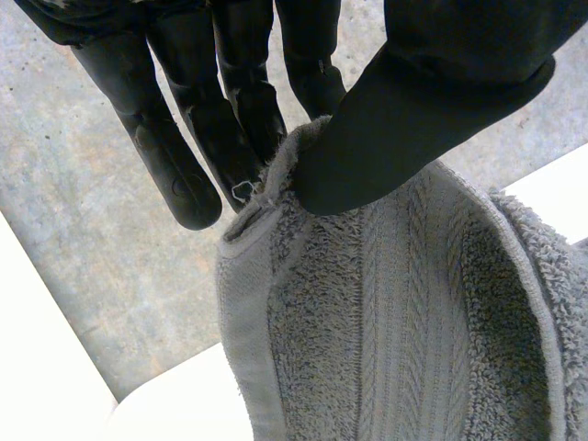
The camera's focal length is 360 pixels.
1. Pixel (115, 406) — depth? Measure in inches.
25.0 inches.
2. How long would a straight line from pixel (186, 326) to pixel (115, 406) be? Measure in inches.
7.1 inches.
3. Ranking pixel (109, 243) and pixel (525, 160) by distance from the camera, which comes out farther?
Pixel (525, 160).
4. Please tell me the depth of pixel (15, 346) as seen from the camera. Measure in inches.
19.6 inches.
5. Let me know the depth of pixel (20, 91). Measure in inches.
23.9 inches.
